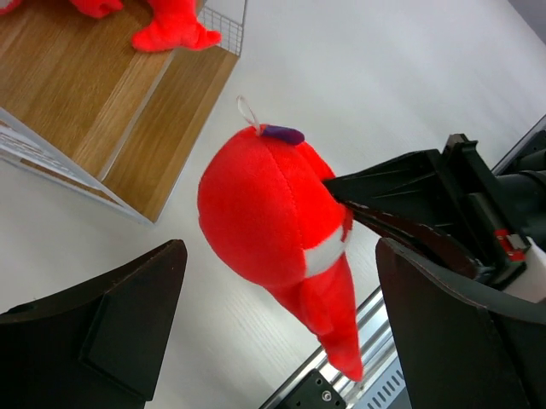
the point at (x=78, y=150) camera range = 9.0in
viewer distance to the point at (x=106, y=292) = 3.4in
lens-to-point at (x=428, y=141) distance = 22.9in
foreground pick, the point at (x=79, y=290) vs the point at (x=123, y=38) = the point at (x=79, y=290)
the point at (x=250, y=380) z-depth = 18.0in
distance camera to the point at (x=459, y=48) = 24.9in
